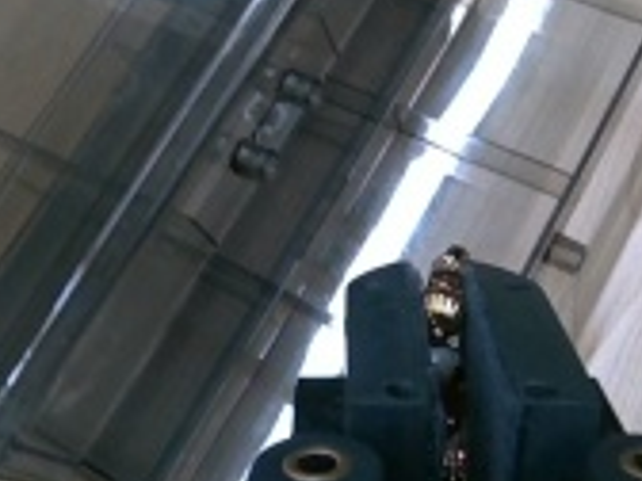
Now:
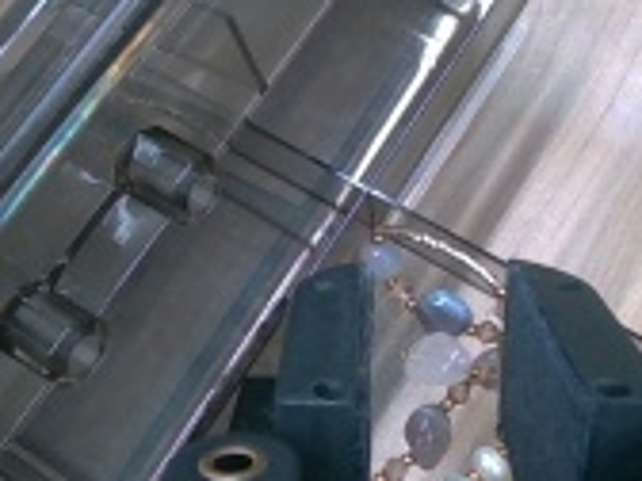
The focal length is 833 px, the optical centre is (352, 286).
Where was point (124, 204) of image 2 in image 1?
[280, 105]
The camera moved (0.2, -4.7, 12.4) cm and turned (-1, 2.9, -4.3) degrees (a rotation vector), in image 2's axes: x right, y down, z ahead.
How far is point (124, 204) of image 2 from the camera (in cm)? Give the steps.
In image 1: (280, 105)
Lens distortion: small
Corrected for the turn = (280, 105) rotated by (1, -2.9, 4.3) degrees = (251, 82)
Parallax in x = 251 − 124 = 127 px
Pixels from centre = 251 − 352 = -101 px
Depth = (focal length × move right − pixels from centre × move ahead) / parallax = (833 × 0.2 − (-101) × 12.4) / 127 = (166.6 − (-1252.4)) / 127 = 1419 / 127 = 11.2 cm
